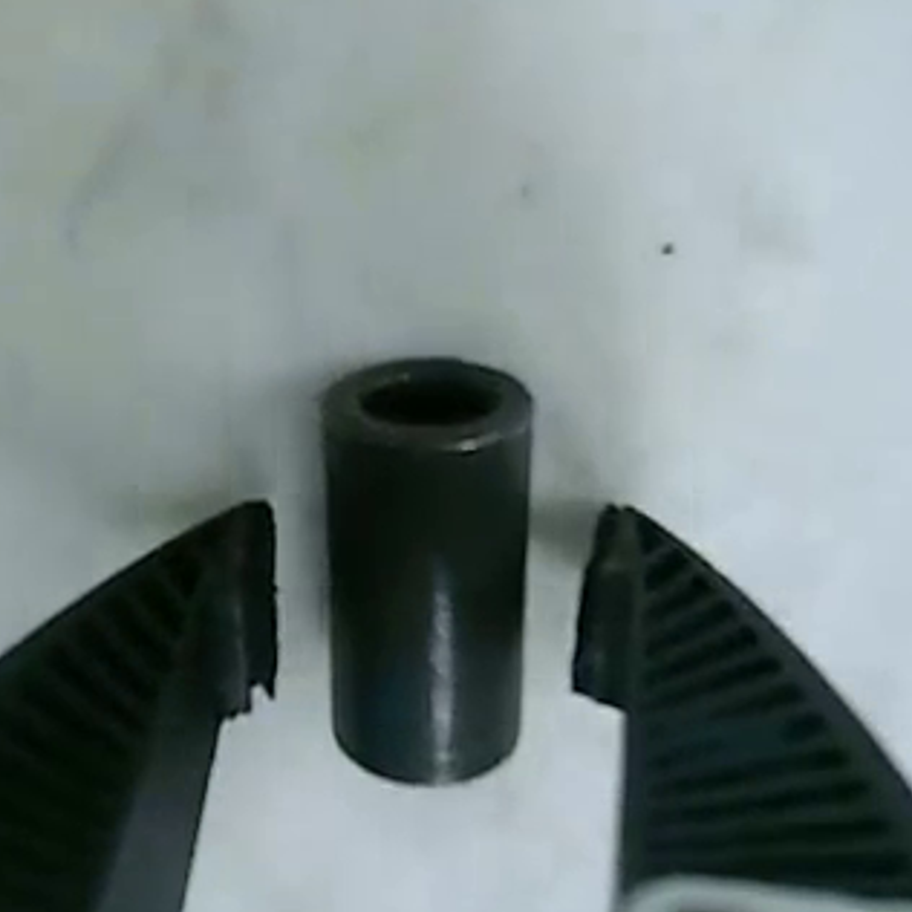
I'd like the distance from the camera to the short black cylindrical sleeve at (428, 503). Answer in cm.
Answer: ~10.8 cm
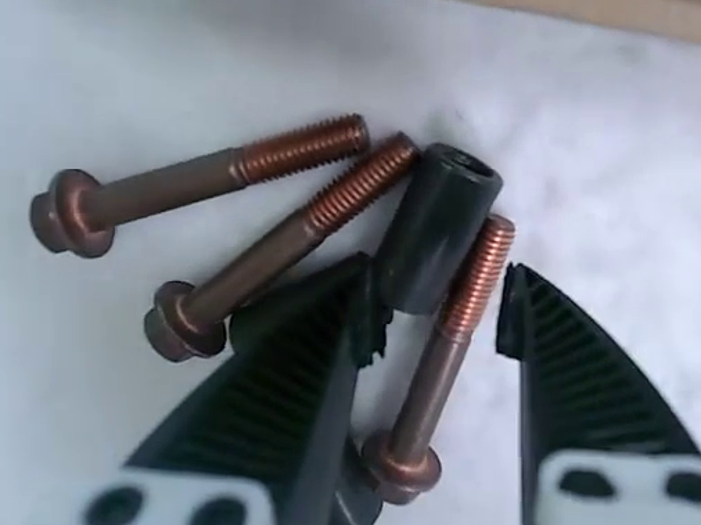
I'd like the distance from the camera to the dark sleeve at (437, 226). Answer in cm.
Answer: ~13.0 cm
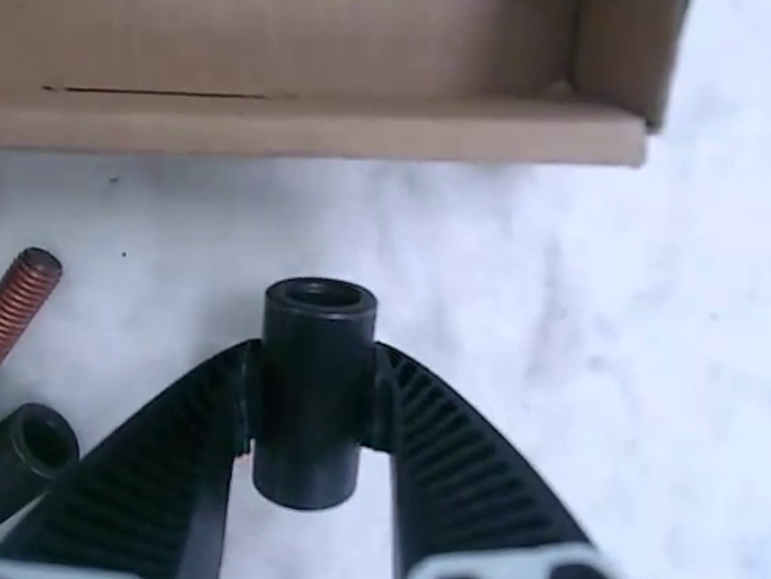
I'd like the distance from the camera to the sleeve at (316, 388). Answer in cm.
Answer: ~11.8 cm
